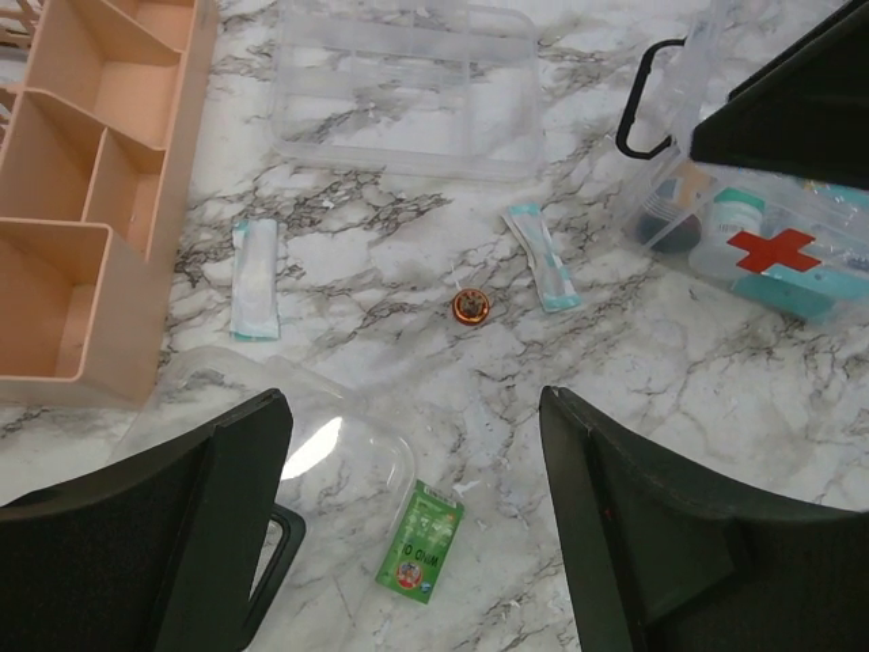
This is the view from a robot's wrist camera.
**Question:** Tell me the gap between the fingertips and the green packet. Use cm.
**Answer:** 19.4

**Question:** If the gripper were to line up with the teal-edged sachet, would it shift left or right?
**Answer:** left

**Question:** Tool tip moves 10 centimetres along its heading. Still short of the teal-edged sachet afterwards?
**Answer:** yep

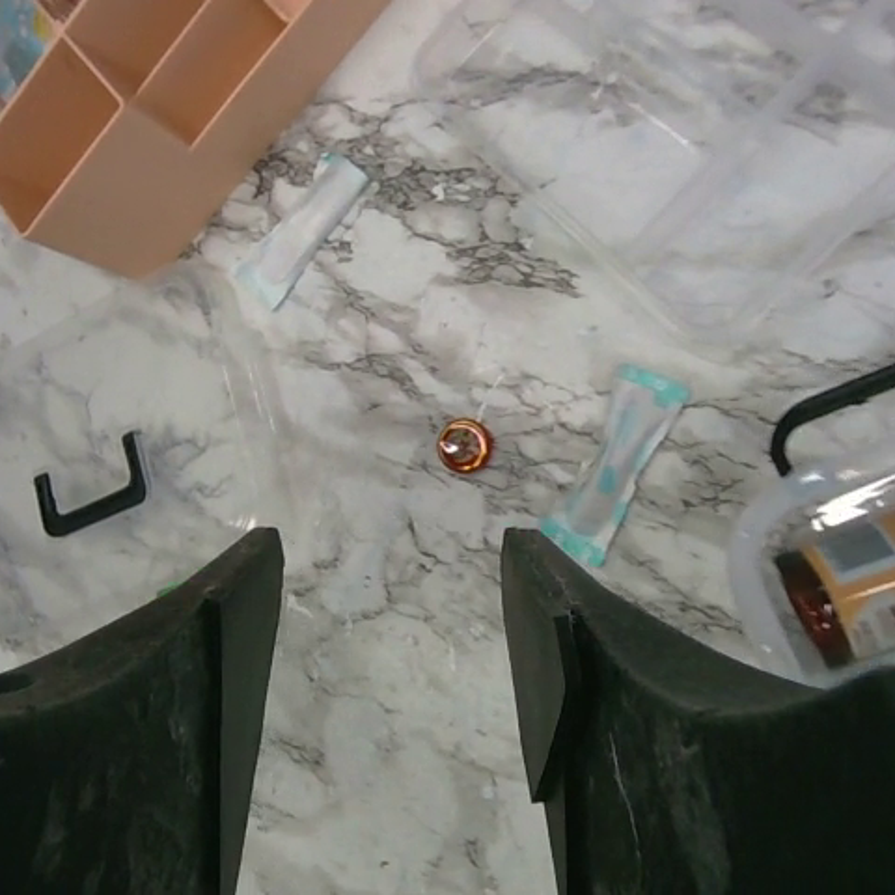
**Question:** Tell me the gap between the fingertips and the brown bottle at pixel (888,562). Use cm.
**Answer:** 19.2

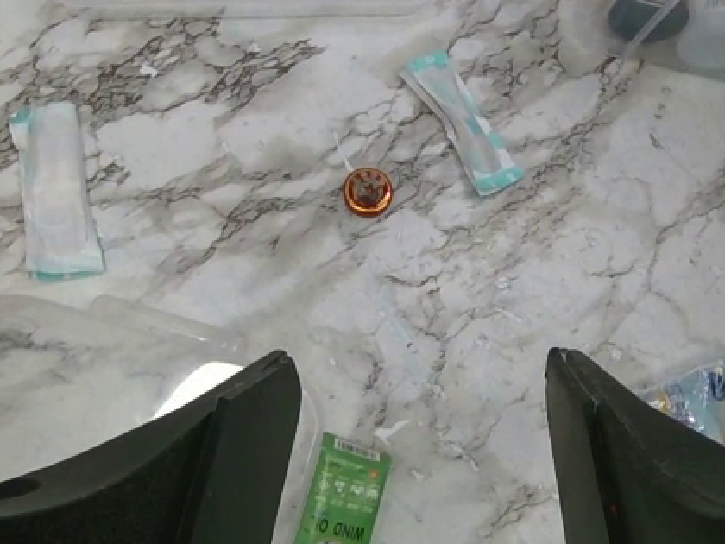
**Question:** Tell me the gap between the fingertips and the green sachet. Use cm.
**Answer:** 18.0

